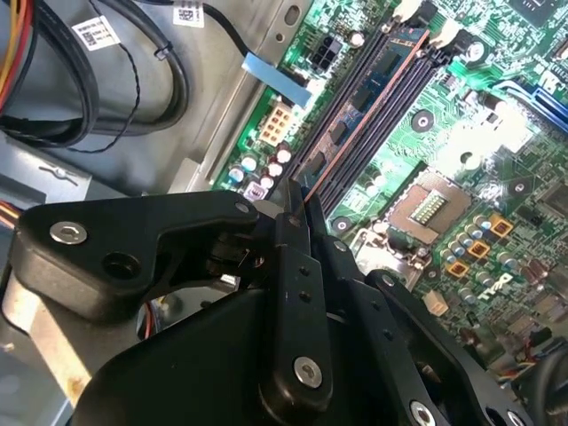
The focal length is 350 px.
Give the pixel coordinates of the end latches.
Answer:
[417,11]

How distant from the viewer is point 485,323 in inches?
10.15

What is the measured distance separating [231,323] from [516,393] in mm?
219

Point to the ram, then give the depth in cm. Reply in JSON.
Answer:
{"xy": [368, 93], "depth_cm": 16.4}

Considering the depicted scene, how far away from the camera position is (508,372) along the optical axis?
23.3 cm

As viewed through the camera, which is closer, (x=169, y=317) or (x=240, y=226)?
(x=240, y=226)

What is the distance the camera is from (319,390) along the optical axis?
0.198 feet

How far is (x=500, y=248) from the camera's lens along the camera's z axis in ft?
0.74

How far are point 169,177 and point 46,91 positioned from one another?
7.9 centimetres

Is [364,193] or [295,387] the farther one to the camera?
[364,193]

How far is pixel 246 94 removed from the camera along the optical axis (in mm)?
190

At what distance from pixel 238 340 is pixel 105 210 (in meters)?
0.04

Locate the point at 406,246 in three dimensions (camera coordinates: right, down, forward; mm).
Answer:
(78, 21, 222)

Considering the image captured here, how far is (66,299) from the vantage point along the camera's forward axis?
6.4 cm

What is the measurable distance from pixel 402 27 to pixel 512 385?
0.708 ft

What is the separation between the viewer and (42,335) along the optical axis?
6.6 centimetres

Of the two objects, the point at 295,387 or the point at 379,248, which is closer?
the point at 295,387

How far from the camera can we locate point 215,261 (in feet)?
0.35

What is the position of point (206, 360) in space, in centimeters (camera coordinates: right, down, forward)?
(-1.4, 2.7, 6.4)
